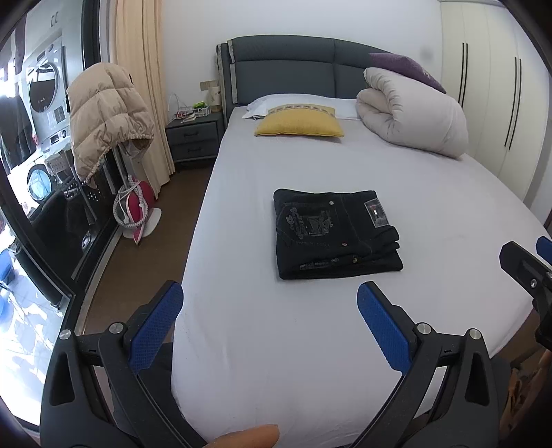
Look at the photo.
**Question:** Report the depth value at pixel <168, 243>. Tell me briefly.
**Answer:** 46.0 in or so.

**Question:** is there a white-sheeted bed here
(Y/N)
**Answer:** Y.

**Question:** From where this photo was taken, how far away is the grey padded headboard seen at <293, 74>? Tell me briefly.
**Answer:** The camera is 59.4 in from the grey padded headboard seen at <293, 74>.

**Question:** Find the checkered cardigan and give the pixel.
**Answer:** I don't see the checkered cardigan anywhere in the frame.

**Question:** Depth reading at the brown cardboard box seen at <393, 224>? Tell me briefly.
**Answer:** This image doesn't seem to have a brown cardboard box in it.

